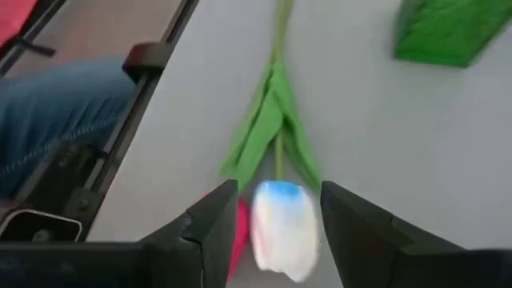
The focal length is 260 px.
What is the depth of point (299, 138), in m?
0.16
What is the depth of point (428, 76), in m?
0.18
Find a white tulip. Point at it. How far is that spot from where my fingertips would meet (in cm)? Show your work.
Where the fingertips would meet: pixel (282, 189), depth ≈ 10.9 cm
White tulip: pixel (282, 226), depth ≈ 13.2 cm
Ahead = object depth - fingertip depth = 13.2 - 10.9 = 2.3 cm
Right of the fingertips ≈ 0.2 cm
Down from the fingertips ≈ 2.2 cm
Total distance = sqrt(ahead^2 + right^2 + down^2) = sqrt(2.3^2 + 0.2^2 + 2.2^2) = 3.2 cm
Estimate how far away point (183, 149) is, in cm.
18.2
